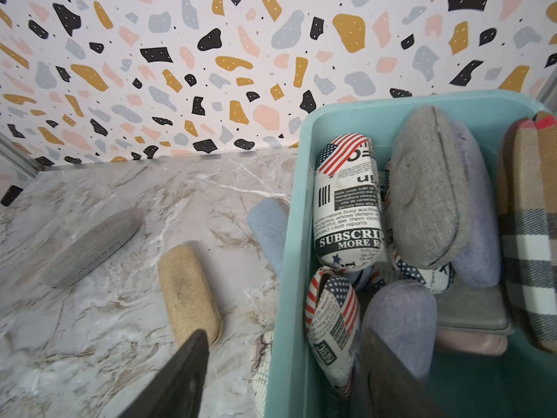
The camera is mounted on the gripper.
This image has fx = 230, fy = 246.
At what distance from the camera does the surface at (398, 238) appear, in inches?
7.4
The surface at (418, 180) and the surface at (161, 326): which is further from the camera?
surface at (161, 326)
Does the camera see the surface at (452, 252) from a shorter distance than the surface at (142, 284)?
Yes
